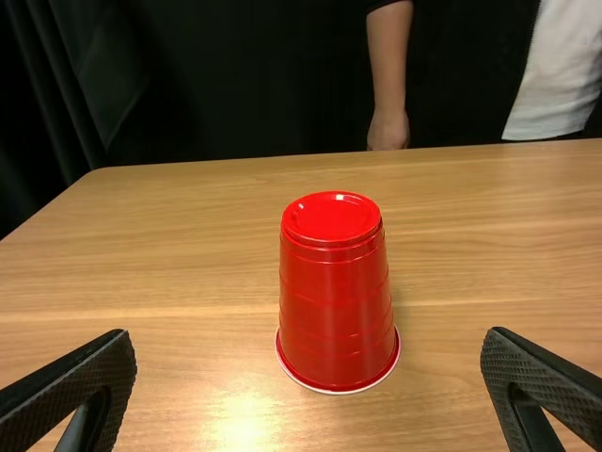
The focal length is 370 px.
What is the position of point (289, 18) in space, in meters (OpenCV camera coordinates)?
(-0.023, -0.322, 0.572)

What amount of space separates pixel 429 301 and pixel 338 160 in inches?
12.84

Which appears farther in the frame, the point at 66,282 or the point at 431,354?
the point at 66,282

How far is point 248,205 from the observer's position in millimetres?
479

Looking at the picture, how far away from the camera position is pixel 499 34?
0.560 m

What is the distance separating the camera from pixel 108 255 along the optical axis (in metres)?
0.406

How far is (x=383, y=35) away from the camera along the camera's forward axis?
0.563 metres

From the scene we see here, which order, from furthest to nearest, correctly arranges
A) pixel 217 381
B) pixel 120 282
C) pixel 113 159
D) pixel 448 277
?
pixel 113 159 > pixel 120 282 > pixel 448 277 > pixel 217 381

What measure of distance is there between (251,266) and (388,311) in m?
0.167

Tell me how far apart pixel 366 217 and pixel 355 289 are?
4.3cm

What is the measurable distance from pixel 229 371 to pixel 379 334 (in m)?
0.113

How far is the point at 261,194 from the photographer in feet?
1.657

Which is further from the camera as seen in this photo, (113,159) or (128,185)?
(113,159)

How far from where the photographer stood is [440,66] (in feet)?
1.924

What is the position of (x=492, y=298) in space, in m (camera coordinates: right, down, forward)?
(0.160, 0.063, 0.311)

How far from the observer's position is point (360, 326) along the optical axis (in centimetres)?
23.0

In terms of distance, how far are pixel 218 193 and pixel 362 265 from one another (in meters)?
0.346

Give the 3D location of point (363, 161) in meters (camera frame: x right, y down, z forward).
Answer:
(0.093, -0.098, 0.576)

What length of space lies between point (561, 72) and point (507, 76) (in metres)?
0.080

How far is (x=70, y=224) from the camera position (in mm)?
470

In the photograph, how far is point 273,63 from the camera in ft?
1.985

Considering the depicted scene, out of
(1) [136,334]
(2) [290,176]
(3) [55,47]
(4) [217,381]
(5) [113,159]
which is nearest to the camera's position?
(4) [217,381]

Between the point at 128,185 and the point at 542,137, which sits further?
the point at 542,137
